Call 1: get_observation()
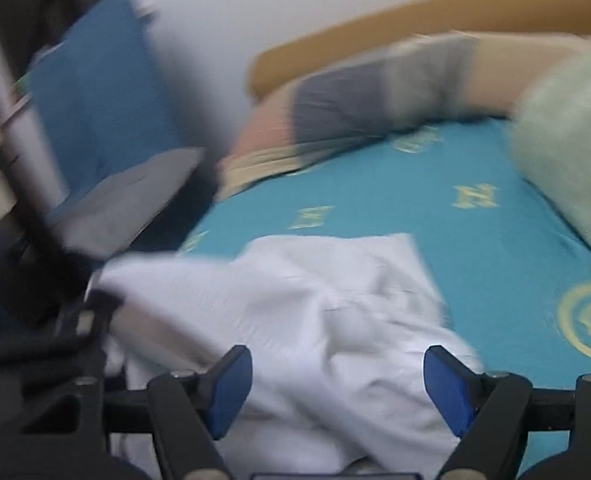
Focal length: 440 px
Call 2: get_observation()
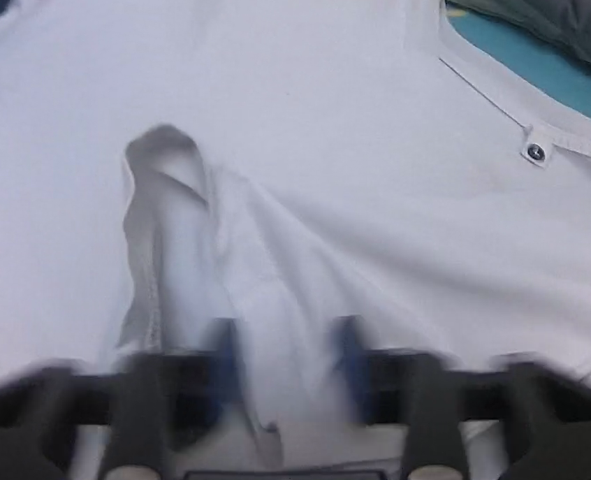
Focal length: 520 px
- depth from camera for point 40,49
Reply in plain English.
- 20.4 cm from the camera.
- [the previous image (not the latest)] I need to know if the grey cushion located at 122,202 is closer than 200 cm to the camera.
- Yes.
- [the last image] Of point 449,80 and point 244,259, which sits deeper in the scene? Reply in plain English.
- Point 449,80 is farther.
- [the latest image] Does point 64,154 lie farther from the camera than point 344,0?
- No.
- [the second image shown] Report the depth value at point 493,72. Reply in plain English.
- The depth is 26.0 cm.
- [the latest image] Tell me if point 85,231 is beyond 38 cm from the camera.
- No.
